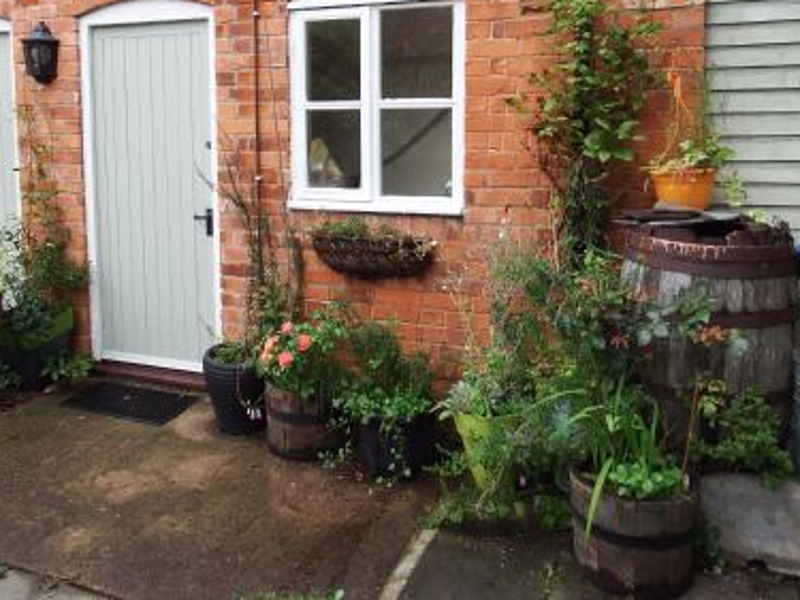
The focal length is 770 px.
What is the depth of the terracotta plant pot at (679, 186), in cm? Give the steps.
Opposite edges: (651, 183), (715, 185)
True span ≈ 28.1 cm
Span in pixels = √((715 − 651)² + (185 − 183)²) = 64 px
Distance = focal length × true span / span in pixels = 770 × 28.1 / 64 = 338.1 cm
